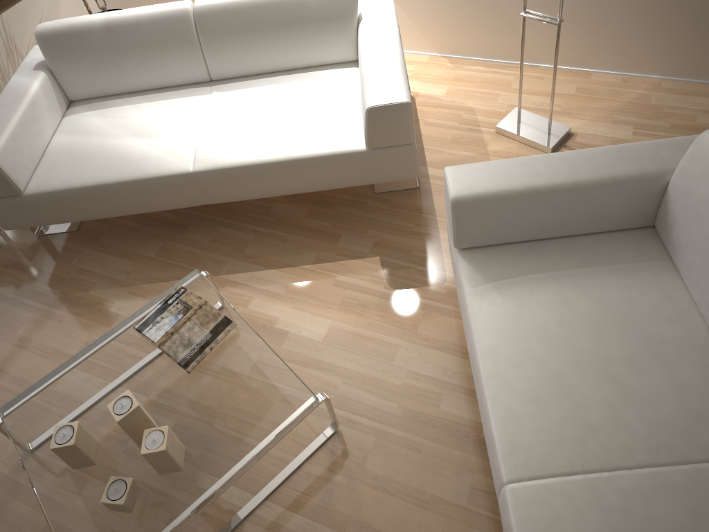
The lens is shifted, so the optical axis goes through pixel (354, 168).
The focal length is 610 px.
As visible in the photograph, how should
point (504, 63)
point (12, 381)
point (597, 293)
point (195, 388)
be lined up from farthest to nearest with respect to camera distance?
point (504, 63)
point (12, 381)
point (195, 388)
point (597, 293)

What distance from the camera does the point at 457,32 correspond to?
129 inches

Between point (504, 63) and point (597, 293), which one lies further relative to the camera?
point (504, 63)

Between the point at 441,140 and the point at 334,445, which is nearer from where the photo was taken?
the point at 334,445

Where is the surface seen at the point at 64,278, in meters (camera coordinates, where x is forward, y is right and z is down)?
(2.58, -1.23, 0.46)

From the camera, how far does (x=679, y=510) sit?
128 cm

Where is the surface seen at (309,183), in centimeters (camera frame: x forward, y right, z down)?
(242, -18, 6)

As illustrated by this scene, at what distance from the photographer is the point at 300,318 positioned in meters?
2.25

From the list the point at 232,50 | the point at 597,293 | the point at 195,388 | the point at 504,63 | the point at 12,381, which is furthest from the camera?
the point at 504,63

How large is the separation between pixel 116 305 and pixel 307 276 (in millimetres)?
778

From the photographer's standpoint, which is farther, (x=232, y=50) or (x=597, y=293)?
(x=232, y=50)

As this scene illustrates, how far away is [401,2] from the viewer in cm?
327

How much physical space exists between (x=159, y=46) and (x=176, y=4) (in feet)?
0.65

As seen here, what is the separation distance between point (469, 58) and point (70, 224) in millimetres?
2197

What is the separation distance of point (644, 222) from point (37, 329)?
2.26m

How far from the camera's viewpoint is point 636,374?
151cm

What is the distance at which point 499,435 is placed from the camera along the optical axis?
1.47 metres

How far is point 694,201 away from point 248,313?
1.55 m

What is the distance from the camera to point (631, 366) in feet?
5.01

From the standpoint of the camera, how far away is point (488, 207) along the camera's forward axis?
70.9 inches

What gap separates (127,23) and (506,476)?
2.30 metres

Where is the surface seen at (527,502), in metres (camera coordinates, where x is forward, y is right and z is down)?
(1.35, 0.39, 0.74)

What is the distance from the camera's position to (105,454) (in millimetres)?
1718
